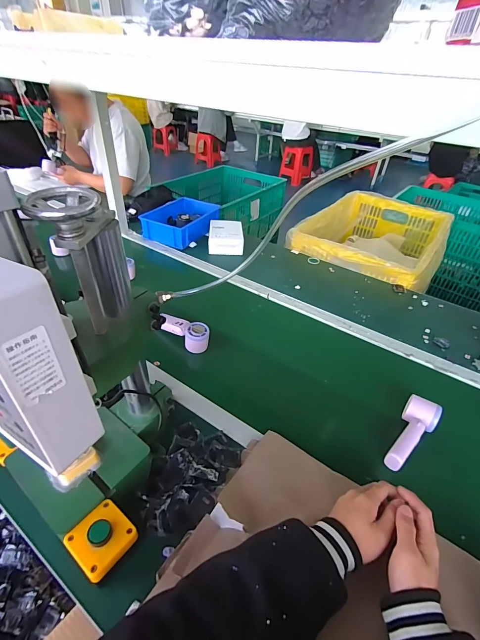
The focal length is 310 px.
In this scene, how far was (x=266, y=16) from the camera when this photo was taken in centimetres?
30.1

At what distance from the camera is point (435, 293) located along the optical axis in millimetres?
1587

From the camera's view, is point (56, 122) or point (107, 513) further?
point (56, 122)

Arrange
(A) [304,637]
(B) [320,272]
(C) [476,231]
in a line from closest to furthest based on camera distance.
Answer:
(A) [304,637]
(B) [320,272]
(C) [476,231]

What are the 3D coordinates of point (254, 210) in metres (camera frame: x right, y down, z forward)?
(0.071, -0.554, 1.585)

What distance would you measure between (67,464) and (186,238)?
97.5cm

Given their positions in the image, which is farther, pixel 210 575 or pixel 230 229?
pixel 230 229

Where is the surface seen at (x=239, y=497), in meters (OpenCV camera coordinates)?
(0.000, 0.276, 0.487)

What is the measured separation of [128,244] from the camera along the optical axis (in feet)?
4.085

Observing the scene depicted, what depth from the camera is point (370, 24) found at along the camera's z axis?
1.101ft

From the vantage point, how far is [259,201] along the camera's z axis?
5.185ft

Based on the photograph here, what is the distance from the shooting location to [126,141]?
1.425 meters

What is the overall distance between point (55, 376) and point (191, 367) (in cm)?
57.2

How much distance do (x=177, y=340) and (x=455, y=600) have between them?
0.664 metres

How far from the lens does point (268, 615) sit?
33.5 cm

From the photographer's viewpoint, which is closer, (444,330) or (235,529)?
(235,529)

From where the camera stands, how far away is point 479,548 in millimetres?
617

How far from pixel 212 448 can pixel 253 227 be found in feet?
4.249

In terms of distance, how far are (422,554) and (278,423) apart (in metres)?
0.356

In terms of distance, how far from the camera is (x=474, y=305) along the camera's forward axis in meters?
1.502

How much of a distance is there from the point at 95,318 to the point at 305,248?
0.940 m

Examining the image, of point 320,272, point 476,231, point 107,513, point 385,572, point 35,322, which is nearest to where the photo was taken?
point 35,322

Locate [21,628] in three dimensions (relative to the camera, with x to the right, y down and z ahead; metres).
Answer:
(-0.401, 0.566, 0.576)
